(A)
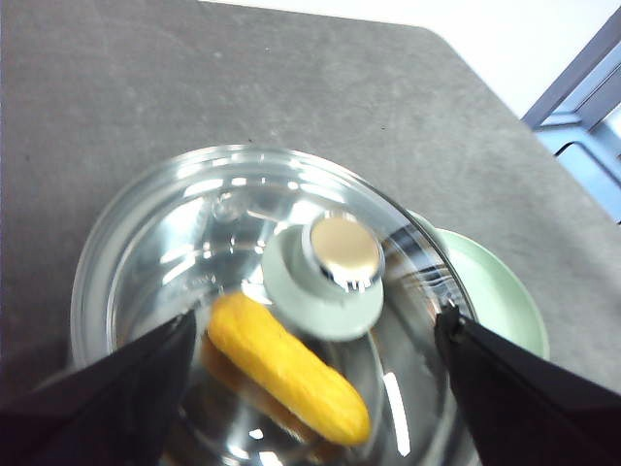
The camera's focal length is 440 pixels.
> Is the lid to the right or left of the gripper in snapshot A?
left
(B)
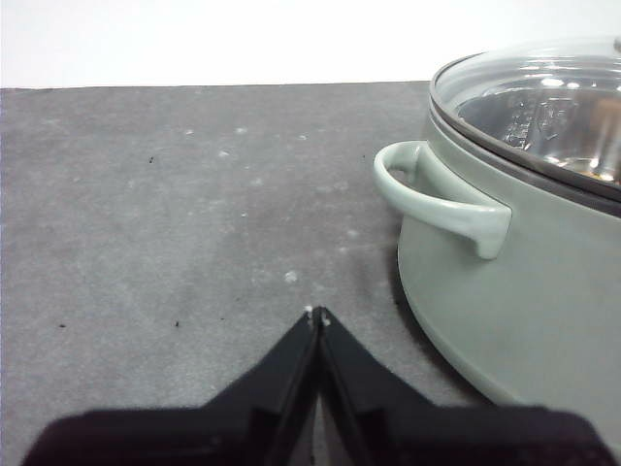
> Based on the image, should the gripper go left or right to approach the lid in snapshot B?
right
